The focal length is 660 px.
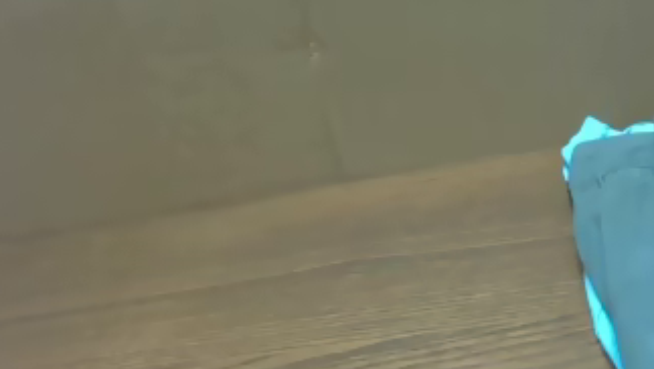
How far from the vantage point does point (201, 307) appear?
0.50 m

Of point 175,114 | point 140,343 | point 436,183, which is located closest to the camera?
point 140,343

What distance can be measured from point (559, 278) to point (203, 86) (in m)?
0.37

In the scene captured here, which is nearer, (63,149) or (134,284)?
(134,284)

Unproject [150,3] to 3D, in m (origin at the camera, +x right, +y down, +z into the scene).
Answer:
(-0.151, -0.157, 0.591)

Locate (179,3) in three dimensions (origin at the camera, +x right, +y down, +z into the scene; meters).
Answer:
(-0.126, -0.157, 0.587)

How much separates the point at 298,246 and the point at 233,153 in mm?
144

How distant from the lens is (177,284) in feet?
1.80

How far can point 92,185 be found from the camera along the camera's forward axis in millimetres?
689

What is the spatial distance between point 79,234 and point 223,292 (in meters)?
0.25

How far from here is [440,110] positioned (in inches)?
23.72

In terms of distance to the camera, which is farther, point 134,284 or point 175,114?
point 175,114

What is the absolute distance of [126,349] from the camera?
479 millimetres

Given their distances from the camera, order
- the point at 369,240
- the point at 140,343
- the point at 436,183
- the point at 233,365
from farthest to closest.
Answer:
the point at 436,183 > the point at 369,240 > the point at 140,343 > the point at 233,365

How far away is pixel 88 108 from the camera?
2.124 feet

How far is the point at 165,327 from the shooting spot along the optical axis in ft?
1.62

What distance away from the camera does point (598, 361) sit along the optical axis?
341 mm

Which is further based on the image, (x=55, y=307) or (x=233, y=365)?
(x=55, y=307)

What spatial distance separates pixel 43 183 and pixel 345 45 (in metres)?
0.34

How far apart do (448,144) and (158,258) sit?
0.928 ft

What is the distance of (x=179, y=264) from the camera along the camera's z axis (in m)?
0.58

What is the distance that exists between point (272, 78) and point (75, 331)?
26.7 centimetres

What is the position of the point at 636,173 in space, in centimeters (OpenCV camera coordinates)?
(20.7, -0.8, 41.9)
